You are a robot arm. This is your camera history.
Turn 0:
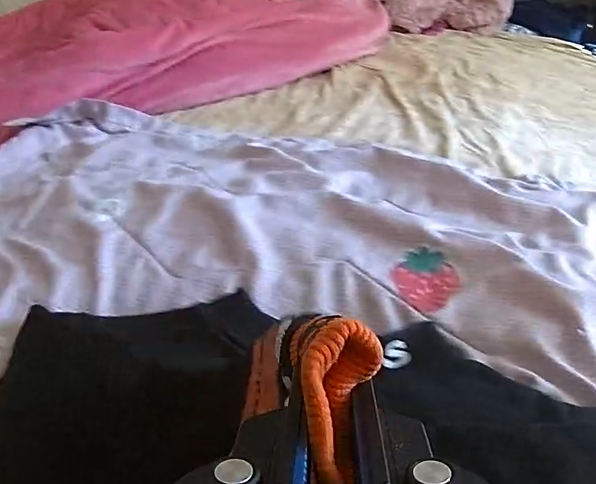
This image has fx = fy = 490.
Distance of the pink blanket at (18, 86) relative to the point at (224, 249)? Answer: 58.2 centimeters
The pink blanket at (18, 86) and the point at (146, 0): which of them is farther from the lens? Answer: the point at (146, 0)
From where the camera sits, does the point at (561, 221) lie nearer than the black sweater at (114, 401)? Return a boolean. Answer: false
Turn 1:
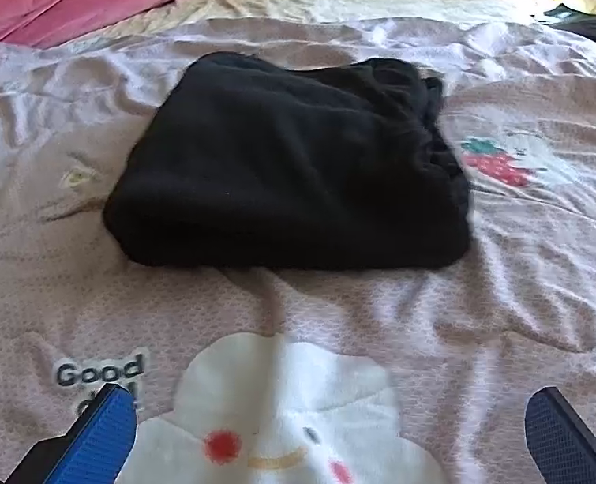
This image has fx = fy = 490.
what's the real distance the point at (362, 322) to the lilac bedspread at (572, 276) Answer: 11.9 centimeters
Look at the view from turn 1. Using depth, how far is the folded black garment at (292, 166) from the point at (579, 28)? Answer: 156.5 centimeters
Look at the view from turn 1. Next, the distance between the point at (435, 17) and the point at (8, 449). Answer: 85.1 centimeters
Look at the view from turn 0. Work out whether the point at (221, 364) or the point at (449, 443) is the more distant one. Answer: the point at (221, 364)
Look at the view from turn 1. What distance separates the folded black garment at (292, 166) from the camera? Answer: 24.8 centimeters
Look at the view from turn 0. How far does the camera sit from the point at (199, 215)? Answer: 43.1 centimeters
